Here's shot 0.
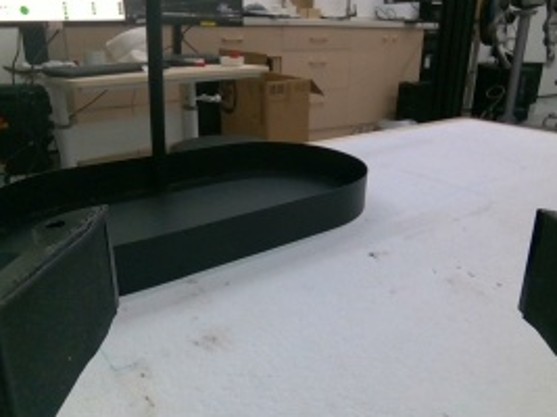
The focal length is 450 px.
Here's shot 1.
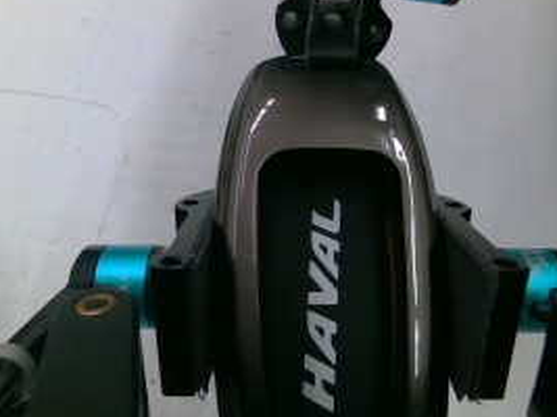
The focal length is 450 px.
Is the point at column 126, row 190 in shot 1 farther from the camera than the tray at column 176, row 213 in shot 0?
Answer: No.
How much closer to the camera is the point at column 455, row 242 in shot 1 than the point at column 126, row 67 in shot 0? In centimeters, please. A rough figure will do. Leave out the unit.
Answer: 150
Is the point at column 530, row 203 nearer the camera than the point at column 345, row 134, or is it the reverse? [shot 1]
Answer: point at column 345, row 134
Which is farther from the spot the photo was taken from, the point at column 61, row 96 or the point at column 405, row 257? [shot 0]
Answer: point at column 61, row 96
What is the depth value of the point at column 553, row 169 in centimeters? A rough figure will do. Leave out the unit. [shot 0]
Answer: 49
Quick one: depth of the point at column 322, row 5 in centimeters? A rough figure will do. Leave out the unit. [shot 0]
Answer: 318
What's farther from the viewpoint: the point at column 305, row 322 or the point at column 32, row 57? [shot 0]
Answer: point at column 32, row 57
